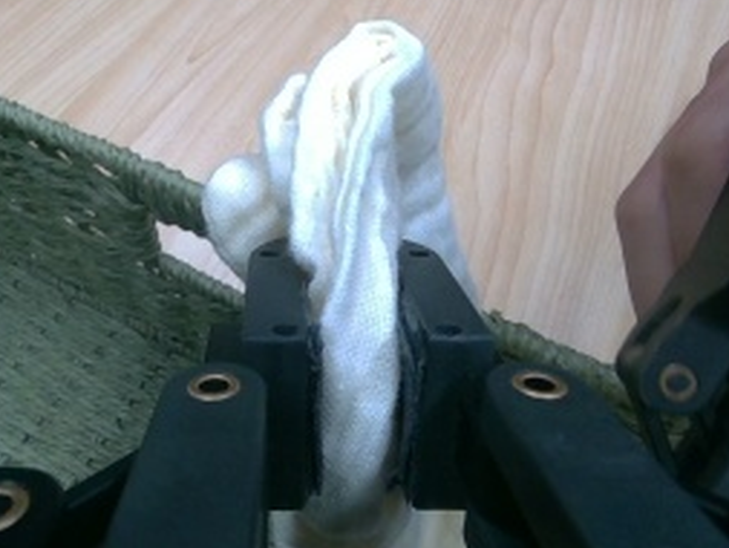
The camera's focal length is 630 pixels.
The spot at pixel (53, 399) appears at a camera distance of 23 cm.
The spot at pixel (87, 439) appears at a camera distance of 23 cm.
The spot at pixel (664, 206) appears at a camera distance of 14 cm.
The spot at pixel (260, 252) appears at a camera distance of 11 cm.
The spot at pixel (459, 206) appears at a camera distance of 32 cm.
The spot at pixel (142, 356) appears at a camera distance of 25 cm.
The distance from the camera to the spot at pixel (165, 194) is 15 cm.
